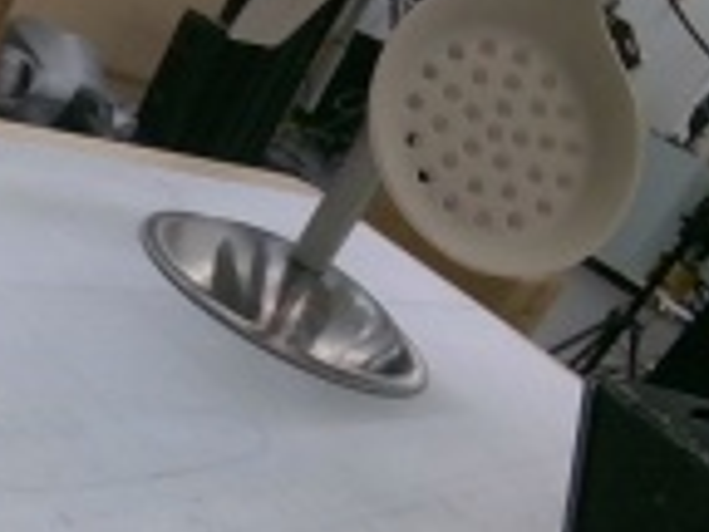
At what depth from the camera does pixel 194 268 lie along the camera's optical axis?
18.33 inches

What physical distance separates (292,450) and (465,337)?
0.268 metres

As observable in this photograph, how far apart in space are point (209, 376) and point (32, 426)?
0.104 meters

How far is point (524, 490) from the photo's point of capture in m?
0.456

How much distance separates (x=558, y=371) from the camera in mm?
657

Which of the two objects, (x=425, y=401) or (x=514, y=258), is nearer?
(x=514, y=258)

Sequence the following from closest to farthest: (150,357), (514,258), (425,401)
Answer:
(150,357)
(514,258)
(425,401)

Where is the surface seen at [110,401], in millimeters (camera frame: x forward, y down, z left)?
(325, 42, 75)

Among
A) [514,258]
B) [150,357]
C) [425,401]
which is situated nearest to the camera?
[150,357]

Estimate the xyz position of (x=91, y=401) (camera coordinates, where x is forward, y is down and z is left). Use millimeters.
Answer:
(318, 41, 80)

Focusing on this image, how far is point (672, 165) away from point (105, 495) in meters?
4.677

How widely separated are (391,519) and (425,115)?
174 mm

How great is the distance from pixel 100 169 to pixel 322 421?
0.671 feet

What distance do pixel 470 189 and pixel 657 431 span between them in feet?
1.175

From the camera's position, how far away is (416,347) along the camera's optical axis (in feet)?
1.809

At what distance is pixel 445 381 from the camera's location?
53.0 centimetres

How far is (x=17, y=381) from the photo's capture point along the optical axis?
30.6 centimetres

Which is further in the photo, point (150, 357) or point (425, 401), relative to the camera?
point (425, 401)

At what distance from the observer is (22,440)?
0.914 ft

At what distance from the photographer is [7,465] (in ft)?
0.865

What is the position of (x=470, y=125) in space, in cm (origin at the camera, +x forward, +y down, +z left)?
(45.7, -5.5, -4.2)

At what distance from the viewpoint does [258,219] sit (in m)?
0.611
